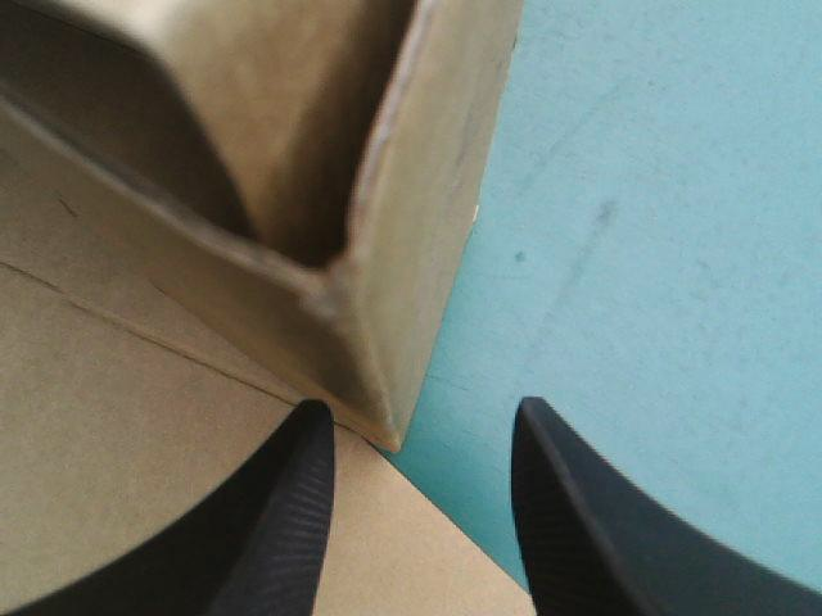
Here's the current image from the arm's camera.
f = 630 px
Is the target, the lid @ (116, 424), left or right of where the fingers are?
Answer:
To reach the lid @ (116, 424), the hand has to go left.
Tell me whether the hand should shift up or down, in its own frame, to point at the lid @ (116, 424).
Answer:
In gripper coordinates, the vertical direction toward the lid @ (116, 424) is down.
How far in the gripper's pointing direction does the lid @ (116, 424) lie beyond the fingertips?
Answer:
To be level with the lid @ (116, 424), the gripper must still advance 8.5 centimeters.
